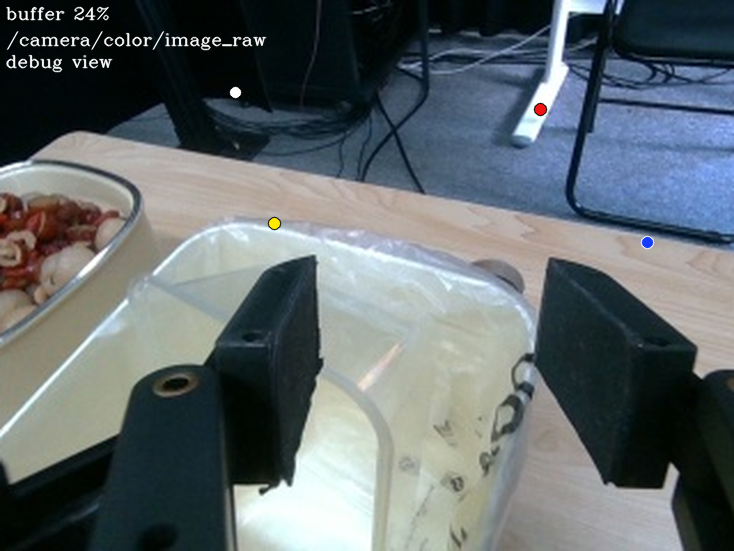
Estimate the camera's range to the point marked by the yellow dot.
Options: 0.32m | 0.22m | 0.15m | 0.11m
0.22m
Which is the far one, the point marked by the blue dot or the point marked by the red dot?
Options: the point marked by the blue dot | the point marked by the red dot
the point marked by the red dot
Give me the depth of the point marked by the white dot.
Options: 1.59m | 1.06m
1.59m
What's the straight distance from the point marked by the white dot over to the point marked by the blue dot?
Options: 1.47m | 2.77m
1.47m
